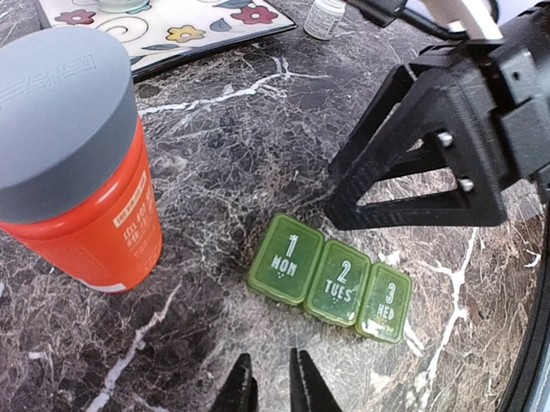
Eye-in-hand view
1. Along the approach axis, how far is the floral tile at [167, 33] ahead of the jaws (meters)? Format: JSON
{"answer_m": 0.188}
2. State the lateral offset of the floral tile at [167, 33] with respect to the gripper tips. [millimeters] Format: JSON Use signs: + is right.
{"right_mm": -88}
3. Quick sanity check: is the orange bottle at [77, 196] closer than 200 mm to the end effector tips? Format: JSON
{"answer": true}
